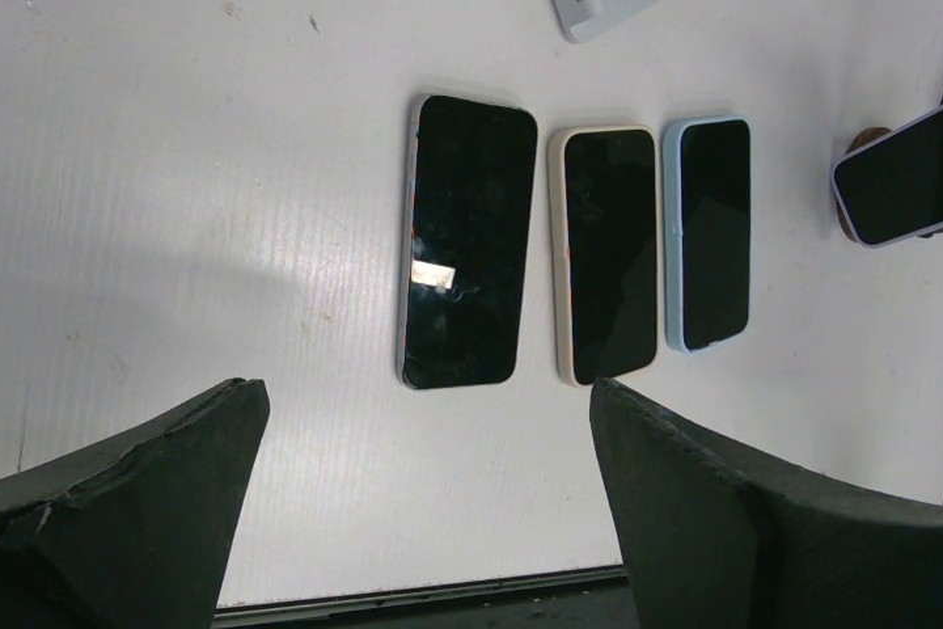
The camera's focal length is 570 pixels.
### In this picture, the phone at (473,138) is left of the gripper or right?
Right

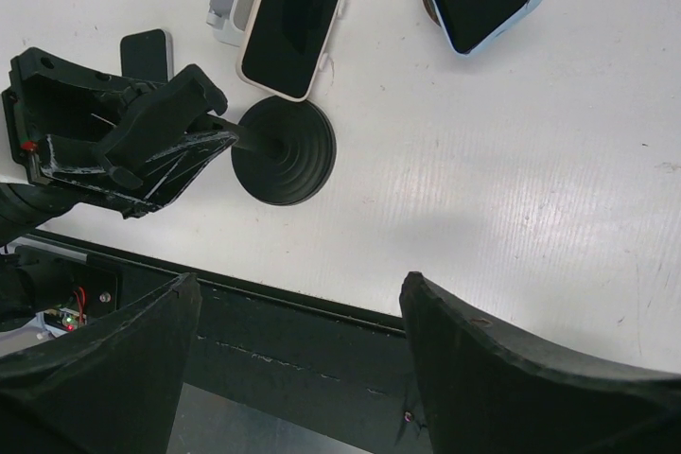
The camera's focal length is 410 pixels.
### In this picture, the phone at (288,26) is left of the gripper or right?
Left

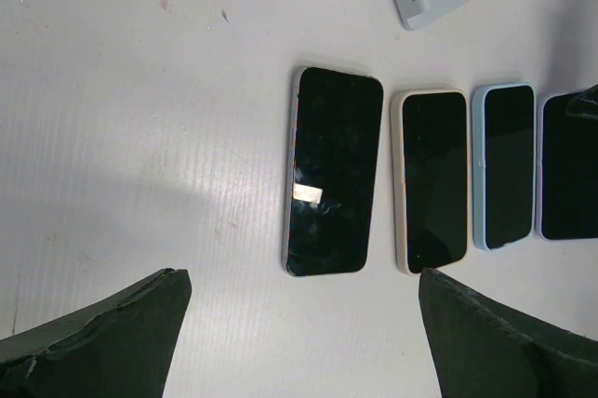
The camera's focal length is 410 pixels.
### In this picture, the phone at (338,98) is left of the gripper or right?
Right

